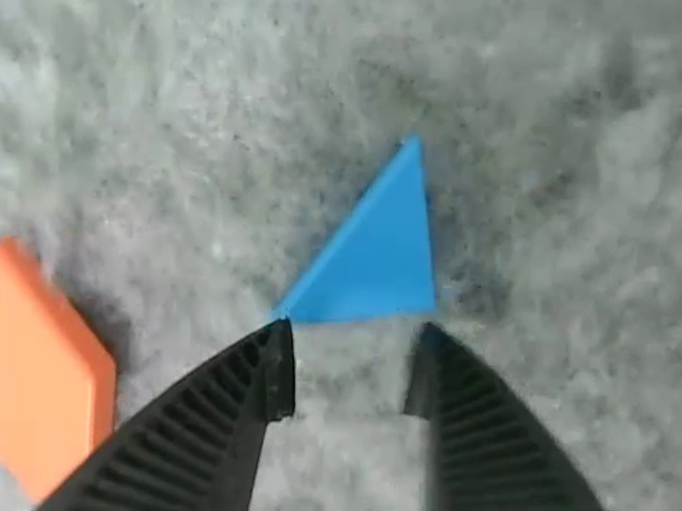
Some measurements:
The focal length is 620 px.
Guess how far the surface at (x=132, y=478) is from the lens. Use centimeters. 8.4
In terms of distance to the camera, which is greater: the surface at (x=172, y=402) or the surface at (x=445, y=100)? surface at (x=445, y=100)
Estimate the real-world distance between the surface at (x=172, y=402) and the surface at (x=567, y=446). Use centimeters. 8.7
how about the surface at (x=4, y=392), is it farther than 9 cm from the camera
True or false? true
From the camera, how far is the surface at (x=388, y=110) in centimeters? 12.2
